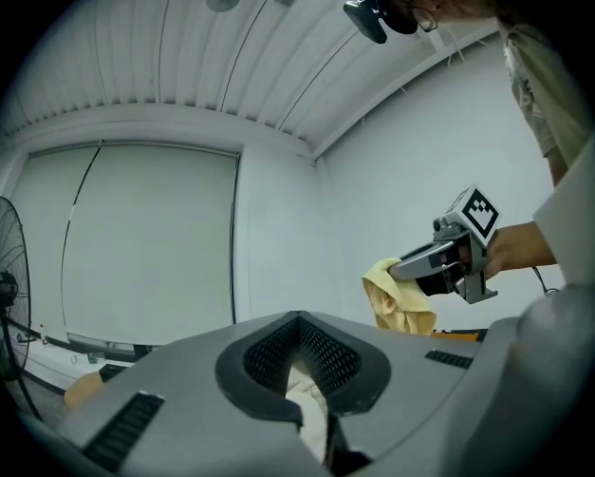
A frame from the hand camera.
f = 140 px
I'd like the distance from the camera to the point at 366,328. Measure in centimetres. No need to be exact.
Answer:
8 centimetres
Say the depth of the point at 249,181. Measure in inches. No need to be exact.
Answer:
53 inches
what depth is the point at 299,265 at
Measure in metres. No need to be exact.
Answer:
1.40 metres
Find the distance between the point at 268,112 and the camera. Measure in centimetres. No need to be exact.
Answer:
135 centimetres
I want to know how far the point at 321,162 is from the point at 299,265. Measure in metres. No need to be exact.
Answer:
1.45 metres
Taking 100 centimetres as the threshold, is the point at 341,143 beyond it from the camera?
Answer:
Yes
